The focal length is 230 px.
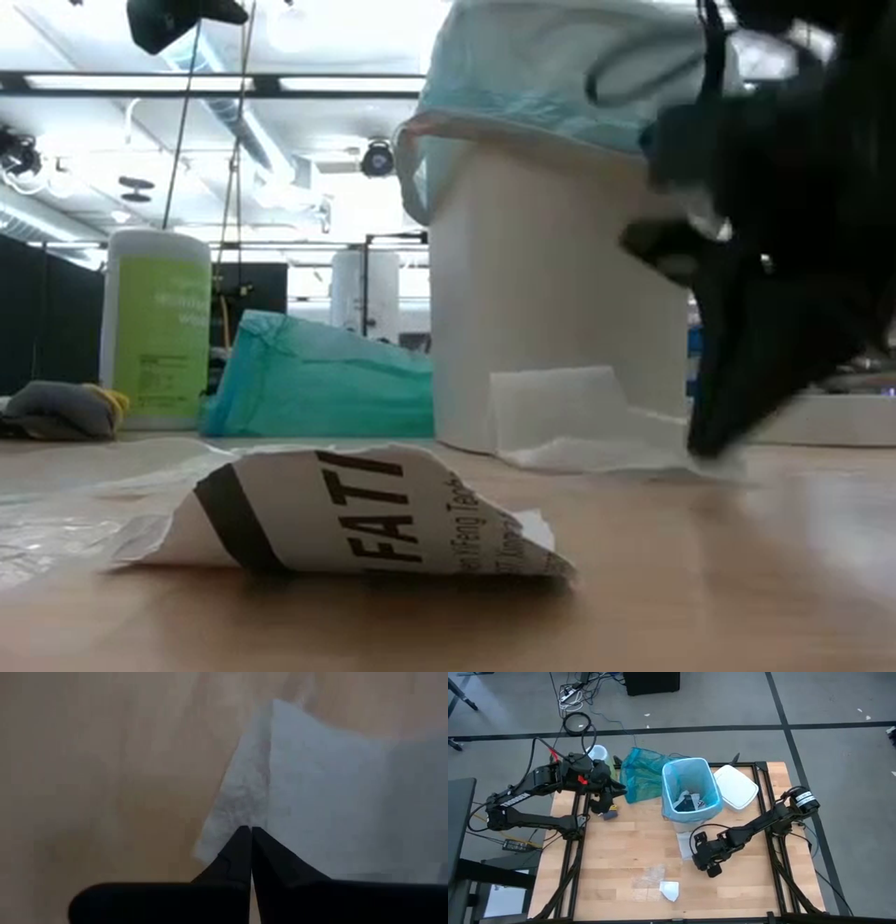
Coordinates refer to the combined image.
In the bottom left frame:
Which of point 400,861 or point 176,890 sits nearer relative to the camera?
point 176,890

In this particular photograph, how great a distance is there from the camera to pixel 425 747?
0.121 metres

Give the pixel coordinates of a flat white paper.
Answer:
(336,798)

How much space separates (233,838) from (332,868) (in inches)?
2.83

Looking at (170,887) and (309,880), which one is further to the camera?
(309,880)

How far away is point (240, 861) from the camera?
72 mm

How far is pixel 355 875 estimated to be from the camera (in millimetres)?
126

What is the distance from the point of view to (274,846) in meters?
0.083

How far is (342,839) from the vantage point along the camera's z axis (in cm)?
13.0

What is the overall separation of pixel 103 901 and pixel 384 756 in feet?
0.496

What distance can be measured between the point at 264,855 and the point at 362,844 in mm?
82

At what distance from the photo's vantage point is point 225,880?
0.060 meters

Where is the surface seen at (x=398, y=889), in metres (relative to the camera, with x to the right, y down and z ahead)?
(0.027, 0.014, 0.035)

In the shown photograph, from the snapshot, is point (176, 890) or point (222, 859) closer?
point (176, 890)

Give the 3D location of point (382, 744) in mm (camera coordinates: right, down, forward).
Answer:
(92, -32, 130)

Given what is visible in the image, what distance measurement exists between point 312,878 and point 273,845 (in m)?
0.025

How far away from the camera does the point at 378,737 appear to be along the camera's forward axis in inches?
5.20

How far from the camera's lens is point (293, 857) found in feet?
0.243
